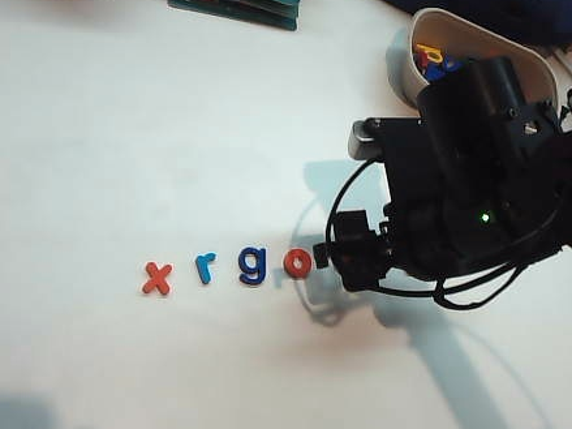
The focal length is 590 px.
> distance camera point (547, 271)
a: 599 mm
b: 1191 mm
a
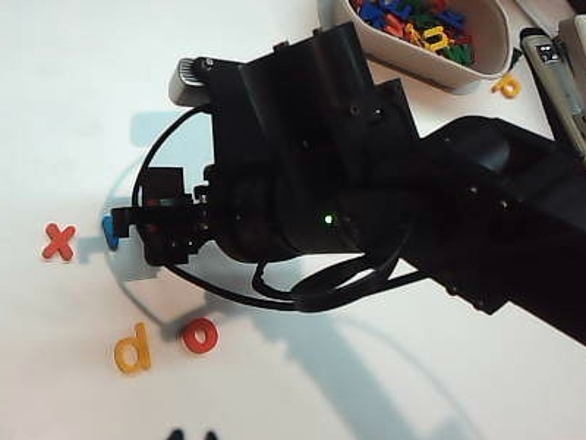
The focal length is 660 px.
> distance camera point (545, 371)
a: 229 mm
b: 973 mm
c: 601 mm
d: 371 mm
c
